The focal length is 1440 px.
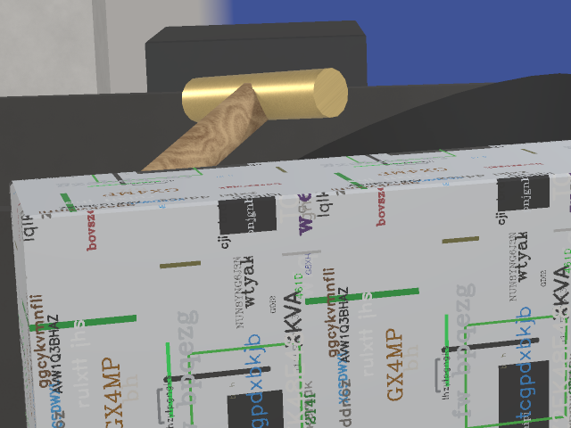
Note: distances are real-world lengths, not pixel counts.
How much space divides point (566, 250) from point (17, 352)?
0.260 metres

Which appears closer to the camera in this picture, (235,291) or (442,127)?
(235,291)

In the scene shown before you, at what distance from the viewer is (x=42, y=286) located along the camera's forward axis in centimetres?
34.4

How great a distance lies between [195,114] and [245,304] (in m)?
0.495

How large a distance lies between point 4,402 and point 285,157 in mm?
402

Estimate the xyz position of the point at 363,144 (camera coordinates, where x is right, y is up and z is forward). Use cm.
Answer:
(3.4, 3.0, 62.5)

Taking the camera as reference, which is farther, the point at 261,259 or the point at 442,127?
the point at 442,127

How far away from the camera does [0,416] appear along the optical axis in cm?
56.5

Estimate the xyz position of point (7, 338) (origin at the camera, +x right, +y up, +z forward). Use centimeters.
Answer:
(-10.8, -4.8, 55.9)

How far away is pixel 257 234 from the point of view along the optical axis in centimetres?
35.5

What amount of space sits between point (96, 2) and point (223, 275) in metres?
2.680

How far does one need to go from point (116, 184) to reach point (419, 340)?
0.090 metres

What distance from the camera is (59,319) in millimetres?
347

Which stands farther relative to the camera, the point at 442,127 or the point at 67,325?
the point at 442,127

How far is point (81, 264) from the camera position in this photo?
0.346 metres

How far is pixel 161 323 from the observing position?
35.3cm

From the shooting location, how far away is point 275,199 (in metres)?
0.355

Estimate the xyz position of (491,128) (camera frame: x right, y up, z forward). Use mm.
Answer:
(91, 38, 638)

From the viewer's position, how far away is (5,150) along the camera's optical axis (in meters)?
0.941

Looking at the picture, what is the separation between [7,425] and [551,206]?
277mm

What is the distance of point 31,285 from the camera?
34.4 cm
